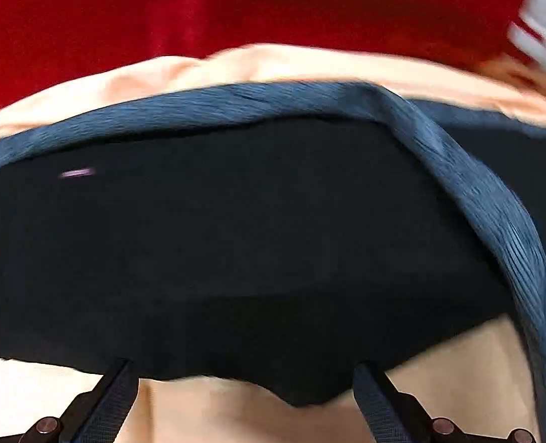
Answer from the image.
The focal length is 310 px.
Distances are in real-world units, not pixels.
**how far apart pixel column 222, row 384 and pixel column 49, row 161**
22.0 centimeters

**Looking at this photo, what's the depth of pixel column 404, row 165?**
20.1 centimeters

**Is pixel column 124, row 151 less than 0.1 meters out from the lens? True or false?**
false

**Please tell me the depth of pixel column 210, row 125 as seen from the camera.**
21.5 centimeters

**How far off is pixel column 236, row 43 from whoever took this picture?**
27.1 centimeters

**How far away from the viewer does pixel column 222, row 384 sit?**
17.1 centimeters

